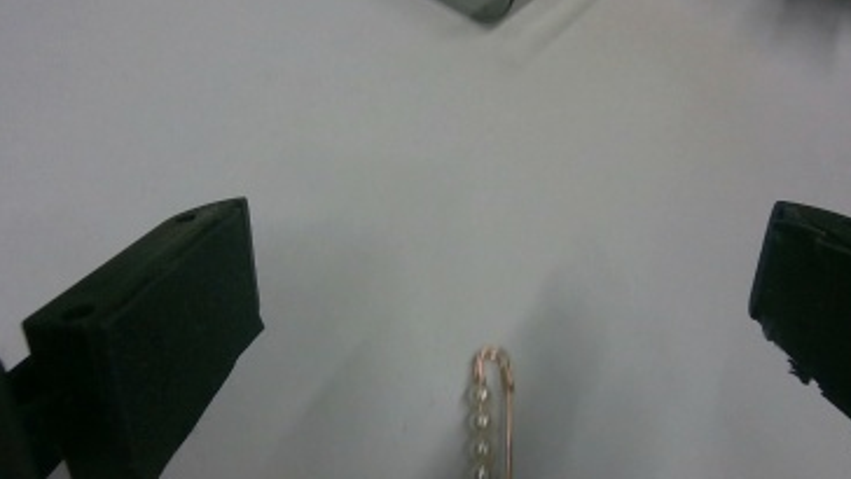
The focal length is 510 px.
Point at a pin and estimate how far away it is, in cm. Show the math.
Location: (492, 410)
Edge pixels: (468, 412), (513, 412)
Size in the image = 513 - 468 = 45 px
Physical size: about 1.2 cm
Distance from the camera = focal length * physical size / size in the image = 510 * 1.2 / 45 = 13.6 cm
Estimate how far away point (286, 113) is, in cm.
17.7
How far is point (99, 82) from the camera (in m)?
0.166
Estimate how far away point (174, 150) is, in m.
0.156
